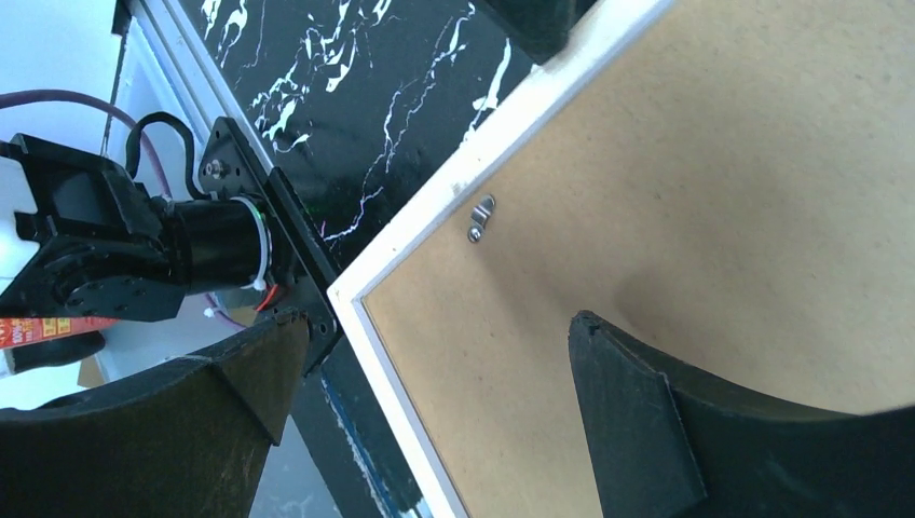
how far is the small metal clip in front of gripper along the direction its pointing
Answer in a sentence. The fingertips would draw even with the small metal clip after a forward move of 63 mm.
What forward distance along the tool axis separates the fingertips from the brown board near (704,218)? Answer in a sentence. The gripper's remaining advance to be level with the brown board is 24 mm.
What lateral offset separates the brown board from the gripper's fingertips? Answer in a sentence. To line the gripper up with the brown board, it needs to move 87 mm to the right.
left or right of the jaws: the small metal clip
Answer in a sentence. To reach the small metal clip, the hand has to go right.
